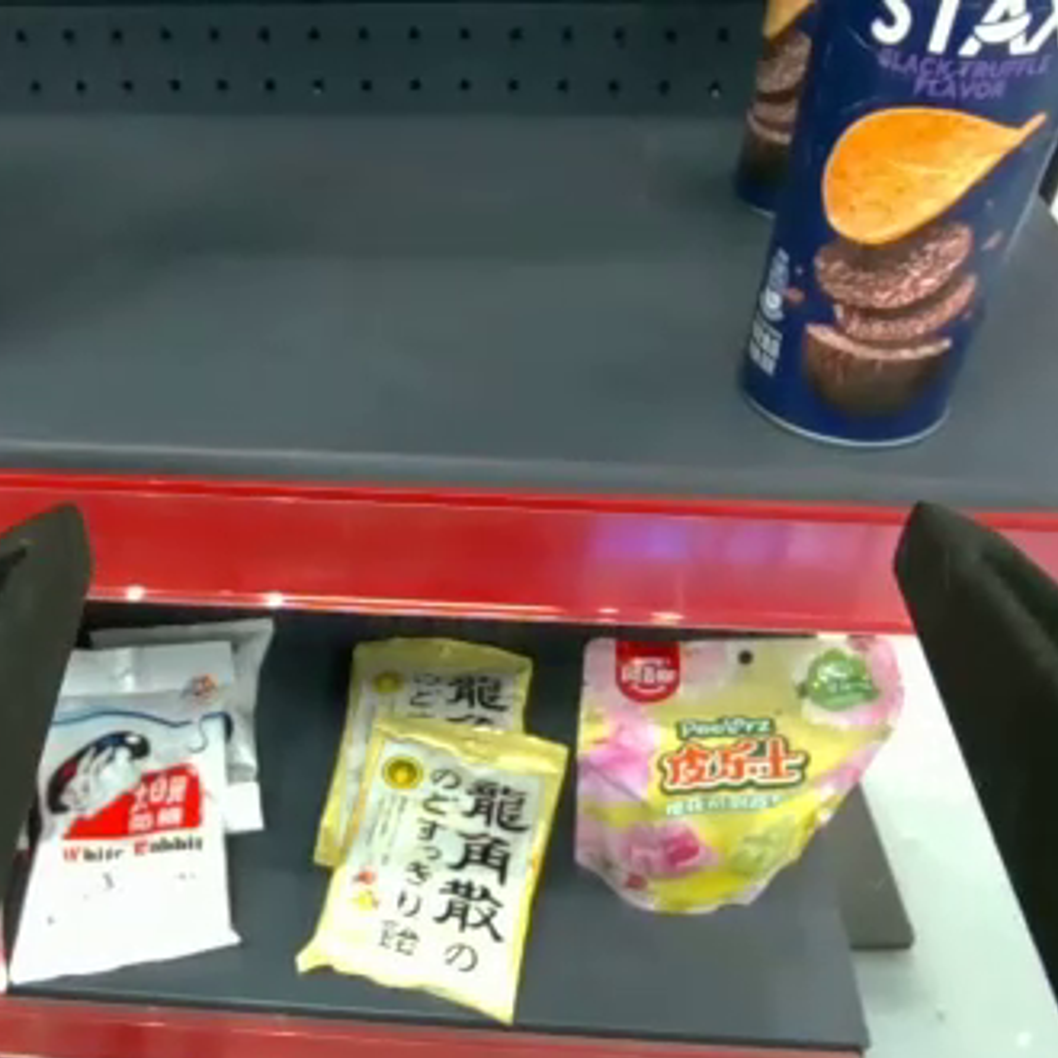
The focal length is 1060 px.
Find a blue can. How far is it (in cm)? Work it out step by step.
Pixel: (940, 84)
Edges: (787, 182), (1013, 230)
Apparent size = √((1013 − 787)² + (230 − 182)²) = 231 px
Physical size ≈ 6.1 cm
Depth = focal length × physical size ÷ apparent size = 1060 × 6.1 ÷ 231 = 28.0 cm
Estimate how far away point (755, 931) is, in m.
0.681
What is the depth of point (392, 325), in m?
0.389
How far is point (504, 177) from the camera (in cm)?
48.9
